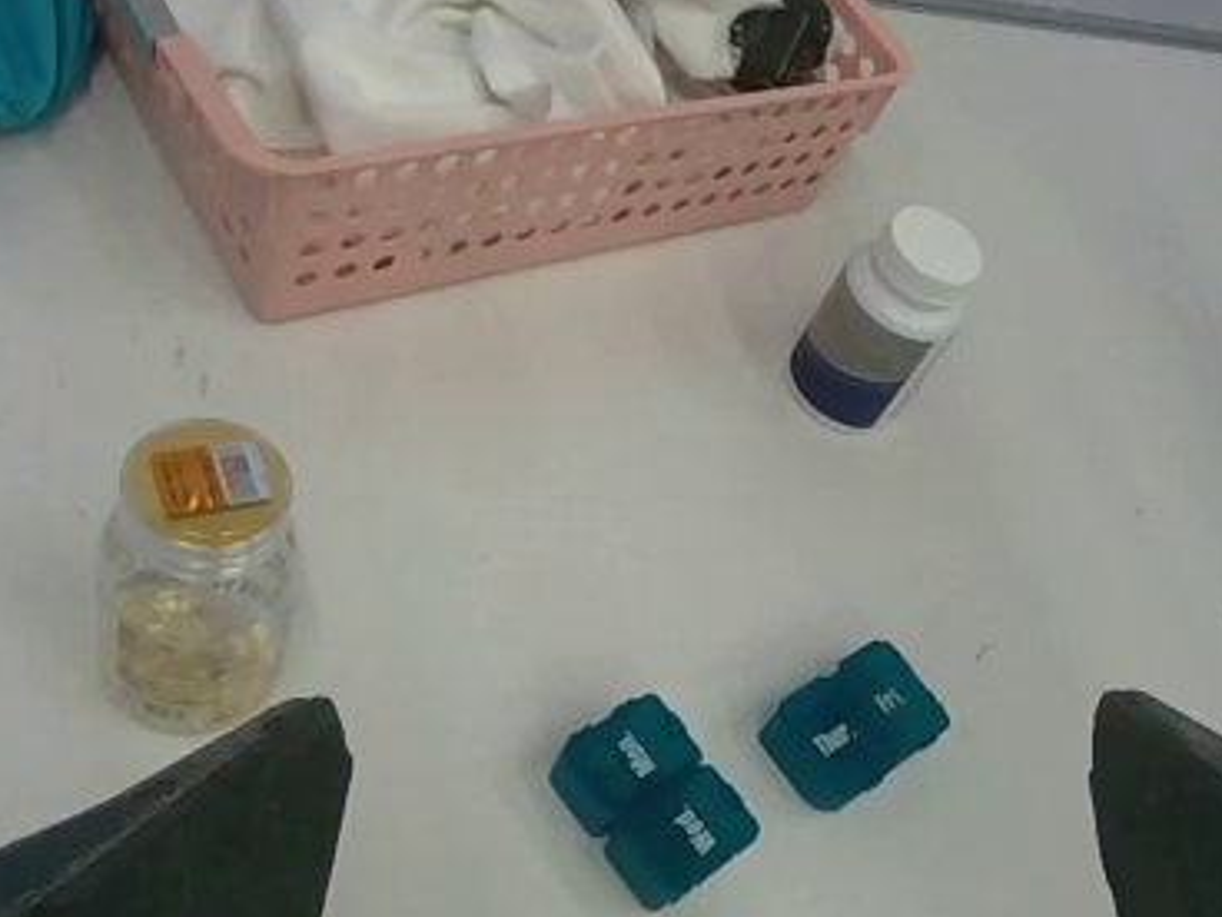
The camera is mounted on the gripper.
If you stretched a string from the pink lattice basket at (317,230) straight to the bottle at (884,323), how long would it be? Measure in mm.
Somewhere around 204 millimeters.
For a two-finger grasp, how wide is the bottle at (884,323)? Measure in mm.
Probably around 48 millimeters.
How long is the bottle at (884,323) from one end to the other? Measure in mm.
Somewhere around 92 millimeters.
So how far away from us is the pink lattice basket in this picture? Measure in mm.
It's roughly 427 millimeters from the lens.
